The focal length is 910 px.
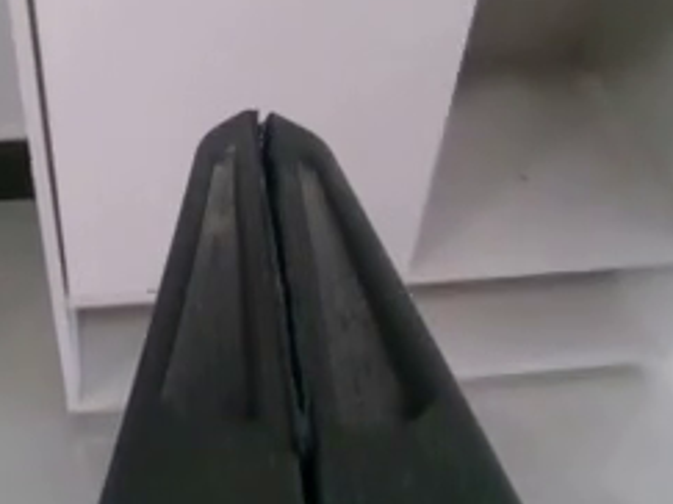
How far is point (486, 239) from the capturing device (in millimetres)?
662

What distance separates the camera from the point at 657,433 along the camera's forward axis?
736mm

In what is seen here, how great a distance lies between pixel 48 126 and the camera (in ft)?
1.526

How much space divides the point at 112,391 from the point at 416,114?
0.310 meters

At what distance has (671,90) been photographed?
700mm

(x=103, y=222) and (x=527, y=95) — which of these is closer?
(x=103, y=222)

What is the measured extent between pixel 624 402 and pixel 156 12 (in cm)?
49.8

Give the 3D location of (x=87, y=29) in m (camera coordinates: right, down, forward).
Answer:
(-0.123, -0.110, 0.429)

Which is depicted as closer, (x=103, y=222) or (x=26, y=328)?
(x=103, y=222)

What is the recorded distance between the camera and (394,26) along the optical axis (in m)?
0.475

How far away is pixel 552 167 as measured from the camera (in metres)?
0.716

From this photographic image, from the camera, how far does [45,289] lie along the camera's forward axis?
0.730 m

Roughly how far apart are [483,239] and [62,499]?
1.123 ft

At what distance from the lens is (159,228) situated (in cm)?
53.9

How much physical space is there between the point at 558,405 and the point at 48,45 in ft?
1.598

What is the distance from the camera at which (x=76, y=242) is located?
0.533 m

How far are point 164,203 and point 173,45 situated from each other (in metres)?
0.110

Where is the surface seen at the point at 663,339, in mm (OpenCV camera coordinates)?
(243, 64, 739)

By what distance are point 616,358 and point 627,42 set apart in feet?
0.815

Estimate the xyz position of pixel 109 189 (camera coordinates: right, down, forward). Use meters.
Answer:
(-0.131, -0.035, 0.508)
